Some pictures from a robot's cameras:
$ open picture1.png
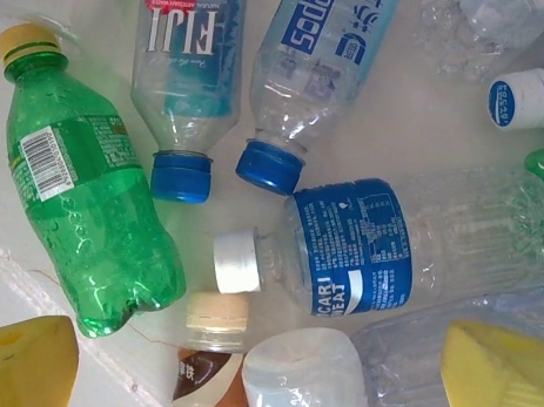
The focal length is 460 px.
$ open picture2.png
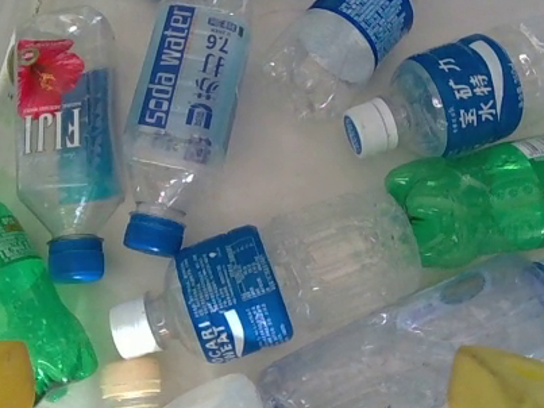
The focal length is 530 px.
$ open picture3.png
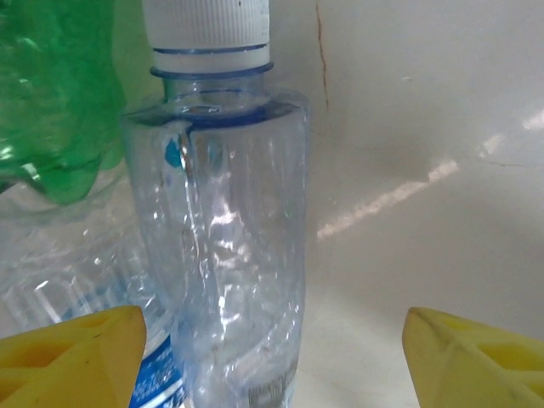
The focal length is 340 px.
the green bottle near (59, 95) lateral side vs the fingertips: Left.
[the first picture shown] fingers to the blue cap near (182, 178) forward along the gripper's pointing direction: 13.4 centimeters.
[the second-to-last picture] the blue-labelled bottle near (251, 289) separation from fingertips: 16.4 centimeters.
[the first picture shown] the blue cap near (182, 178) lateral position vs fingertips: 3.8 centimeters to the left.
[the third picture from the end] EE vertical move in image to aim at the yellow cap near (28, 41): Up.
